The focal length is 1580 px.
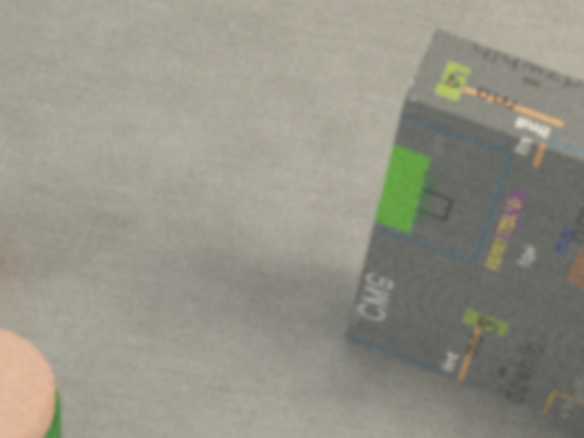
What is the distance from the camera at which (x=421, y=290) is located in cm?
92.1

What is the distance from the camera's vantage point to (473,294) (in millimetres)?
908

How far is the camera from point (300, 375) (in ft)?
3.155

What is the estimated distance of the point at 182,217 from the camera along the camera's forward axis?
1030 mm

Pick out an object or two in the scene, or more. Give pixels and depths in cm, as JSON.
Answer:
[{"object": "box", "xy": [530, 231], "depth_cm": 85.4}]

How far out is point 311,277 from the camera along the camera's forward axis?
3.318 feet

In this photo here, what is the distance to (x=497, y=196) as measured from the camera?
2.769ft

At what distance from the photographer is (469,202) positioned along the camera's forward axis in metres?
0.855
